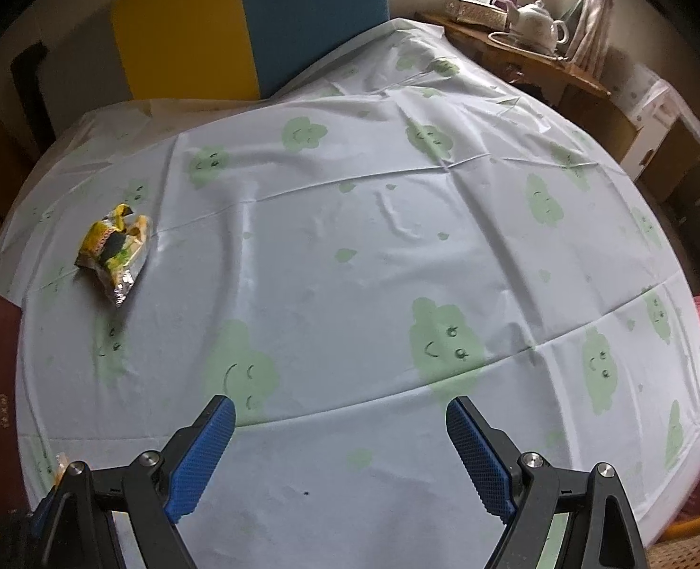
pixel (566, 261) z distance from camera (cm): 19.1
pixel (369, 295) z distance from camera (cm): 18.0
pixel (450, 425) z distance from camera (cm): 10.2
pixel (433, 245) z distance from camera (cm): 19.7
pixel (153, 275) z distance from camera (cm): 19.2
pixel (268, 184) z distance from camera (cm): 22.9
